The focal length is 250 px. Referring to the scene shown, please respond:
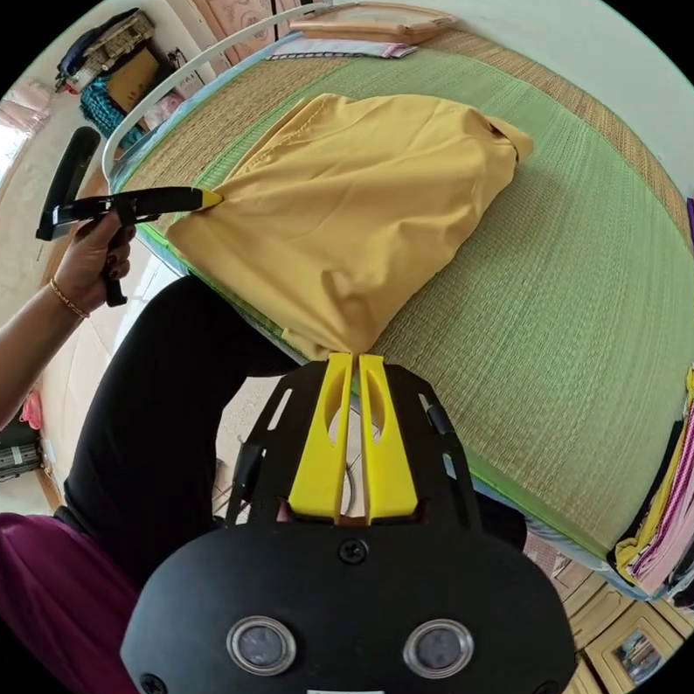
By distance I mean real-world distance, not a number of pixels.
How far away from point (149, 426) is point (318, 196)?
1.093 feet

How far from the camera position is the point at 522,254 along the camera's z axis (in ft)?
0.842

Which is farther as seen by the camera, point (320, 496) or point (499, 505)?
point (499, 505)

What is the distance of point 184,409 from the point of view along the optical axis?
0.273 m

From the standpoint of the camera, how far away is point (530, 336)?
244 mm

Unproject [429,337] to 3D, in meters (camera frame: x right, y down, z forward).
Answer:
(0.089, -0.011, 0.257)

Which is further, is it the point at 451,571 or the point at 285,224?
the point at 285,224

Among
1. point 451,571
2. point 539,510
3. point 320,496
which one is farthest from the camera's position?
point 539,510

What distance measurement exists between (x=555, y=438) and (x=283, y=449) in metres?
0.324

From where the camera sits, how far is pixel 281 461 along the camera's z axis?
0.226ft

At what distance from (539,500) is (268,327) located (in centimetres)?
40.4

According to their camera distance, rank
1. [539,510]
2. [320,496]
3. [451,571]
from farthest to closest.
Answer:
[539,510] → [320,496] → [451,571]

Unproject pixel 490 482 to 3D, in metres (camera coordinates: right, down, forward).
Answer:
(0.170, 0.157, 0.231)

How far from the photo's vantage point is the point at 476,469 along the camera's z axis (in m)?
0.233

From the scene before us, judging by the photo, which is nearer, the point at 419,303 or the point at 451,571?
the point at 451,571

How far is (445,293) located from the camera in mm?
261

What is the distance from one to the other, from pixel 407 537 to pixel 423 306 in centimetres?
24.5

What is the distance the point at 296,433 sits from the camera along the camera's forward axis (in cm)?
7.8

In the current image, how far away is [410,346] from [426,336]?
22 mm

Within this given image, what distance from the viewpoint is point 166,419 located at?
0.252 m

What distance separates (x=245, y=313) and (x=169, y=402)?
5.97 inches

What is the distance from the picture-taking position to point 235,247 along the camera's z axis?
257mm

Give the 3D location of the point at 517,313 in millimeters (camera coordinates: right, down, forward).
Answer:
(203, -44, 250)
